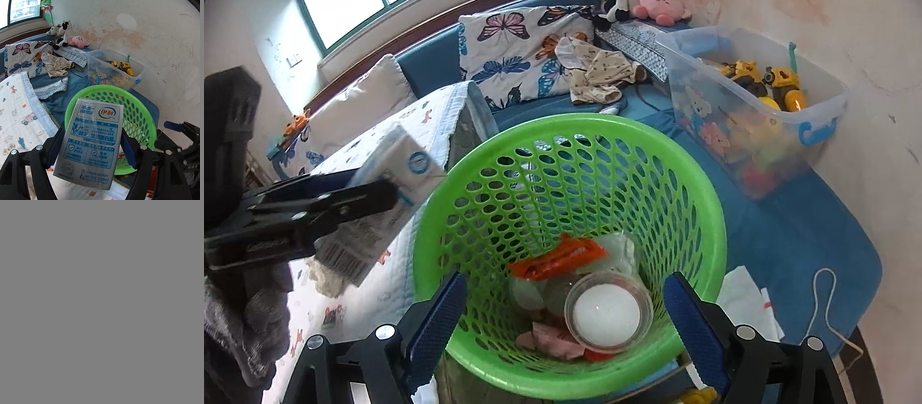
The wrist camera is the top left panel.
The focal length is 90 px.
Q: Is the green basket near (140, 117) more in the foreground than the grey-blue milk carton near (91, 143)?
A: No.
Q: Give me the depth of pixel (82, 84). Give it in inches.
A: Around 30.8 in.
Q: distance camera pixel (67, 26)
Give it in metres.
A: Around 0.790 m.
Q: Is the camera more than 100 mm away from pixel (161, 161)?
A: No.
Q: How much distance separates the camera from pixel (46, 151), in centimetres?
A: Around 6.2 cm.
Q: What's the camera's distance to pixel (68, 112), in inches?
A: Around 8.3 in.
